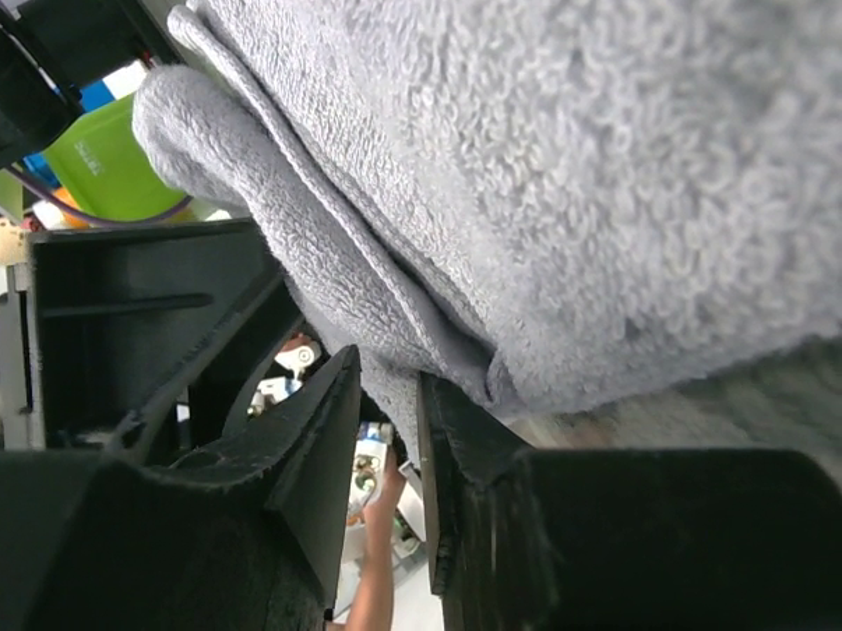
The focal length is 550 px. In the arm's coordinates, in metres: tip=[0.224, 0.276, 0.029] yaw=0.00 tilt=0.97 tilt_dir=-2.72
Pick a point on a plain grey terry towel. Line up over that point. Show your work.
Plain grey terry towel: pixel (542, 183)
Going straight down, the gripper lands at: (386, 361)
Offset right in the picture ≈ 0.013 m
Offset up in the picture ≈ 0.090 m
Picture right, in the arm's axes = (cos(yaw), sin(yaw)) = (cos(0.00), sin(0.00)) = (1.000, 0.000)
Picture up, in the arm's axes = (-sin(yaw), cos(yaw)) = (0.000, 1.000)
Move = offset right × picture right + offset up × picture up = 0.013 × (1.000, 0.000) + 0.090 × (0.000, 1.000) = (0.013, 0.090) m
New position = tip + move = (0.224, 0.276) + (0.013, 0.090) = (0.237, 0.366) m
Distance to move = √(0.013² + 0.090²) = 0.091 m
Already lined up (within 0.02 m)? 0.091 ≥ 0.02, so no
